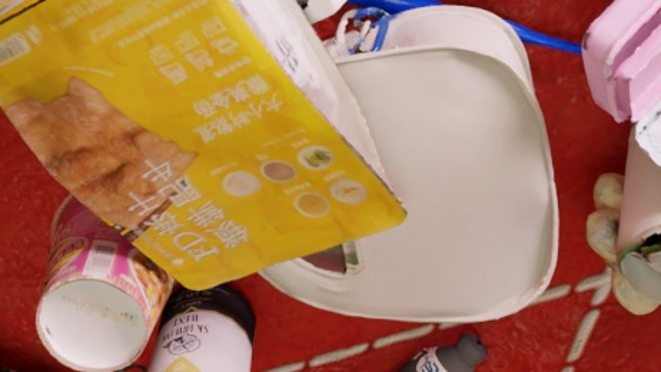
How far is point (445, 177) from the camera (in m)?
0.749
